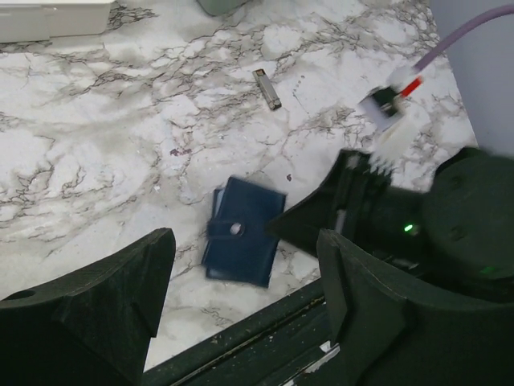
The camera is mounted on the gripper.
Query: how far away is the navy-blue bifold card holder at 239,251 from the camera in this shot
A rough figure will do.
Result: 338 mm
Query: how far left-right is the navy-blue bifold card holder at 239,251 relative to the hand
A rough figure will do.
Result: Left 15 mm
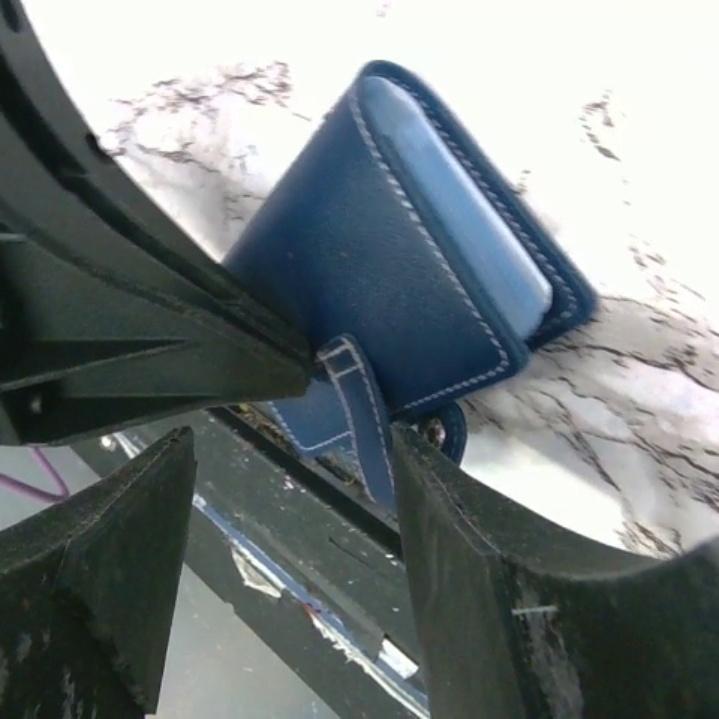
Query: how far away is the navy-blue bifold card holder at 391,243 from the camera in this shot
A rough figure will do.
Result: 132 mm
Query: how far left-right is the navy-blue bifold card holder at 391,243 relative to the hand
A rough figure will do.
Result: Right 23 mm
